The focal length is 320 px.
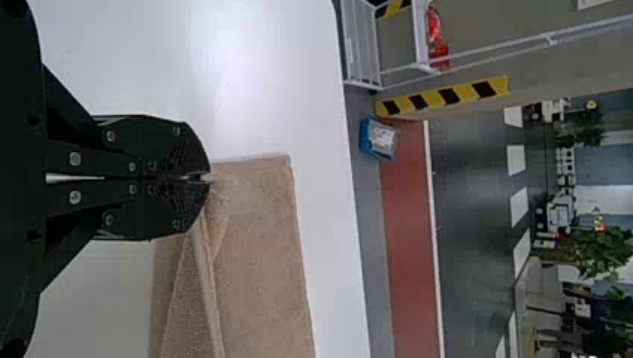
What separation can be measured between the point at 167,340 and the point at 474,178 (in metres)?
4.311

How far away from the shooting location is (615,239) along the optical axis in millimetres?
7052

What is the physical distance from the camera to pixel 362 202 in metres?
2.036

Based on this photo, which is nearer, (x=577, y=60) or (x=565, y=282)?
(x=577, y=60)

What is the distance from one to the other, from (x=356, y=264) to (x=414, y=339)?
240.1cm

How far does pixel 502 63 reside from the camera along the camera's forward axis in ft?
5.506

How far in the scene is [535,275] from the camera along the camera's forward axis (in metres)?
6.626

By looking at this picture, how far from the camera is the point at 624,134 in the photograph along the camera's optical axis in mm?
10361

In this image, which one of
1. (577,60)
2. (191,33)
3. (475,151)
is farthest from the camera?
(475,151)

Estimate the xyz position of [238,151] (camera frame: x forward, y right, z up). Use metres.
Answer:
(0.377, -0.091, 0.031)

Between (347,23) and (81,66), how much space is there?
181.8 cm

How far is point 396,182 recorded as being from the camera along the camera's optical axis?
2.415 m

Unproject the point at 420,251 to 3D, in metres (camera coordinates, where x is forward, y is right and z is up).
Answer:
(2.704, 0.868, -0.619)

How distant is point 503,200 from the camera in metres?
5.288

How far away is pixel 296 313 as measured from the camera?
0.424 meters

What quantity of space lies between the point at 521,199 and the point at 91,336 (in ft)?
25.048

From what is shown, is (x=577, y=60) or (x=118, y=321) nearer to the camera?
(x=118, y=321)

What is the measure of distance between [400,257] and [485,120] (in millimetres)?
3231

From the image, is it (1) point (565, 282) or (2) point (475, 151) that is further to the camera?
(1) point (565, 282)

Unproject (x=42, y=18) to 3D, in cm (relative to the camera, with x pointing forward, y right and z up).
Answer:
(24.9, -21.2, 12.3)

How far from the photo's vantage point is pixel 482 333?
4.015 metres

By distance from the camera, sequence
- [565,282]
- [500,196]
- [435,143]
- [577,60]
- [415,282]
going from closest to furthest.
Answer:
[577,60] < [415,282] < [435,143] < [500,196] < [565,282]

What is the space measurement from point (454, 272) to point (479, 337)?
125.2 cm
